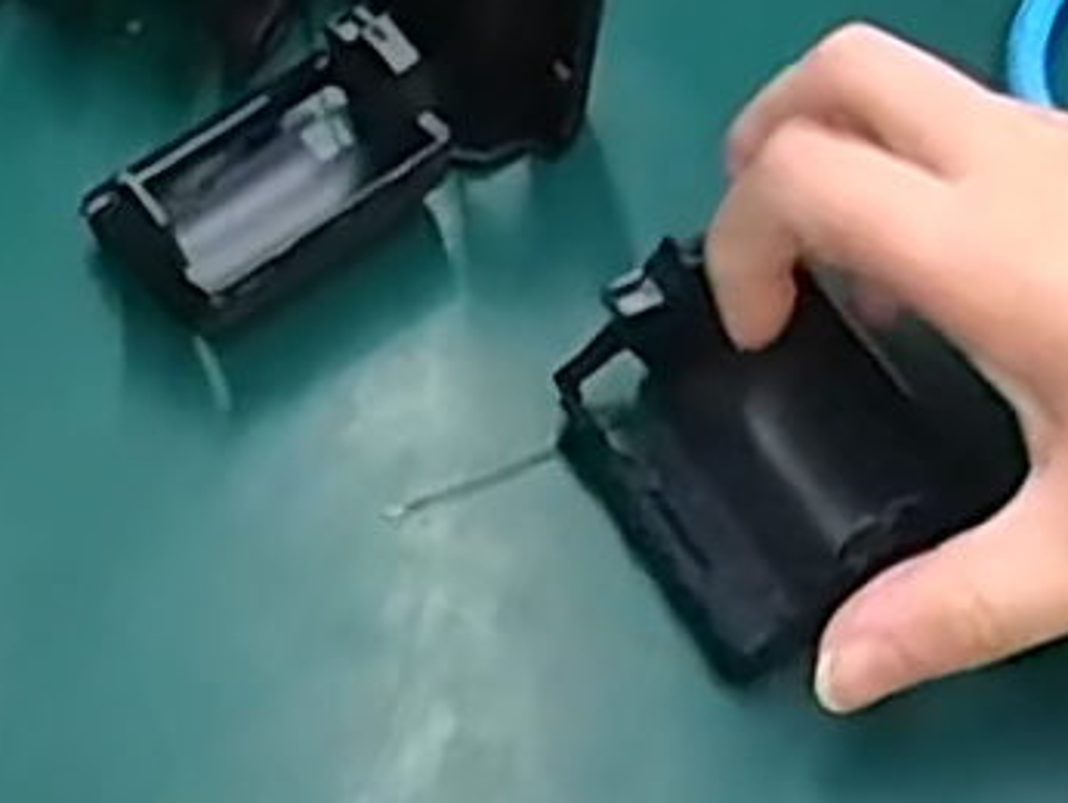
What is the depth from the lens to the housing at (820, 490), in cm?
35.0
